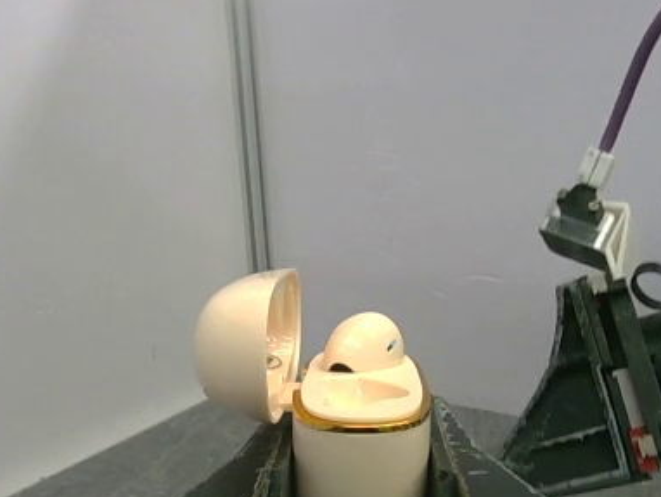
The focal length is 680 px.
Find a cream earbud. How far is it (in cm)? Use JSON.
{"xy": [367, 343], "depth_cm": 12.7}
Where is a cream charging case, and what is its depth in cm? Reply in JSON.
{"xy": [359, 421], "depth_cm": 10.6}
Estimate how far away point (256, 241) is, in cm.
103.8
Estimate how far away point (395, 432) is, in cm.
10.7
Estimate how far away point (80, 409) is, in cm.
81.5
